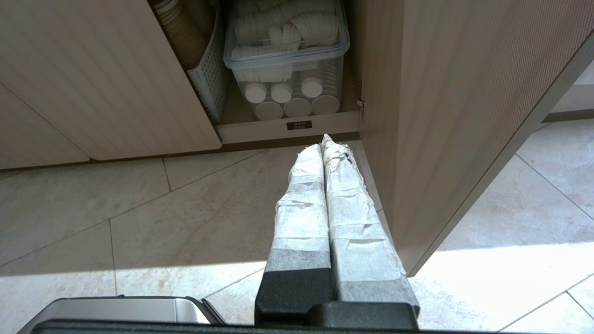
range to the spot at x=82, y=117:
30.4 inches
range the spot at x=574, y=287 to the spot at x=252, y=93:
34.2 inches
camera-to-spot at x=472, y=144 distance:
11.9 inches
